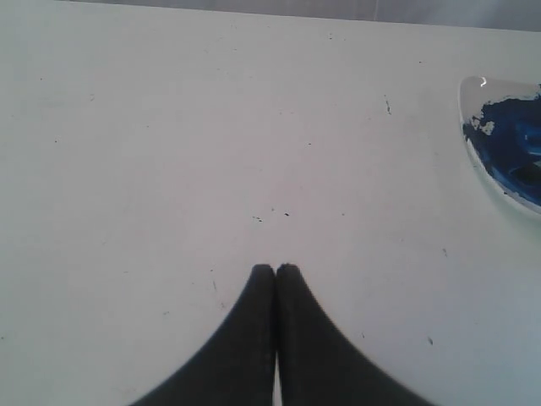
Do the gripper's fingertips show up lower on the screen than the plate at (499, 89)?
Yes.
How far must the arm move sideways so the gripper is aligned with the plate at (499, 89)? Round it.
Estimate: 25 centimetres right.
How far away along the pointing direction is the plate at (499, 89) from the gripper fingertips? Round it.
Approx. 36 centimetres.
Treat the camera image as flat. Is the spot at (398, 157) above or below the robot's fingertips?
The spot at (398, 157) appears above the robot's fingertips in the camera image.
